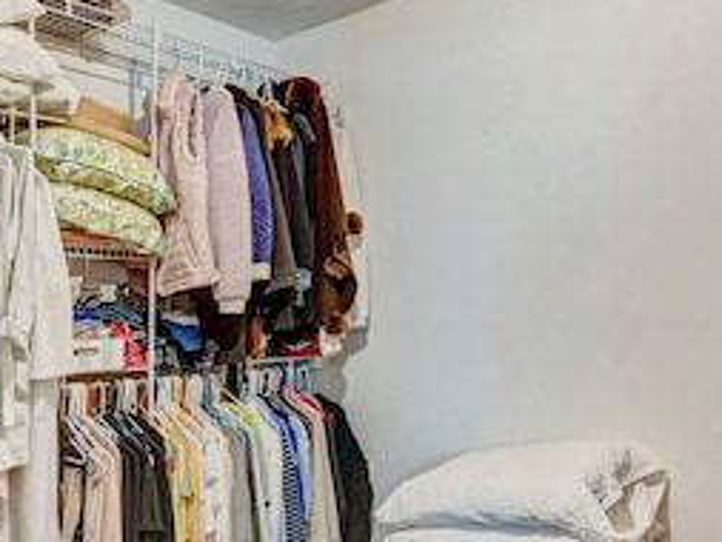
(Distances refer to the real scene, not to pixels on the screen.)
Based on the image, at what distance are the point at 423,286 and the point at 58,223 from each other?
1.34m

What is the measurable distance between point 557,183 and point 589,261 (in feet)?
0.91

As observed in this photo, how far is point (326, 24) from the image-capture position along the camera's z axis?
128 inches

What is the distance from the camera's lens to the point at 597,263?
2466 millimetres

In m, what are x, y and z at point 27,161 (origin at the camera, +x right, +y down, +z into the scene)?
(-0.94, -0.31, 2.09)

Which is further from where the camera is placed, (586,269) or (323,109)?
(323,109)

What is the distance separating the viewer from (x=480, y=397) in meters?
2.74

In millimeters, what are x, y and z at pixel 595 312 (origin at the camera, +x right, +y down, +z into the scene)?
(736, 133, 2465)

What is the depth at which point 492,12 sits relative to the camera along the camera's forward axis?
274 centimetres

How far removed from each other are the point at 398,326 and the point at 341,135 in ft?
2.63

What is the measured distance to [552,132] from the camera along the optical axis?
258cm

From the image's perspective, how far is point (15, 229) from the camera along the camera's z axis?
203cm

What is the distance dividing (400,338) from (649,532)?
3.66 ft

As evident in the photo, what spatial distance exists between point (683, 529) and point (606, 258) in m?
0.83

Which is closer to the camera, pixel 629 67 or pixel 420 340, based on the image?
pixel 629 67

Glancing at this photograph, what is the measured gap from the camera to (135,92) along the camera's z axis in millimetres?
2869

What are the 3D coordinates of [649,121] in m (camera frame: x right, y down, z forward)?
(0.87, -0.45, 2.37)

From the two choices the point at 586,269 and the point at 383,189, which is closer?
the point at 586,269

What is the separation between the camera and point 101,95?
278 cm

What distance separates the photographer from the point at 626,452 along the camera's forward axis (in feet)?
7.28

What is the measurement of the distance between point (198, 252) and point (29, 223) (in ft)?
1.94
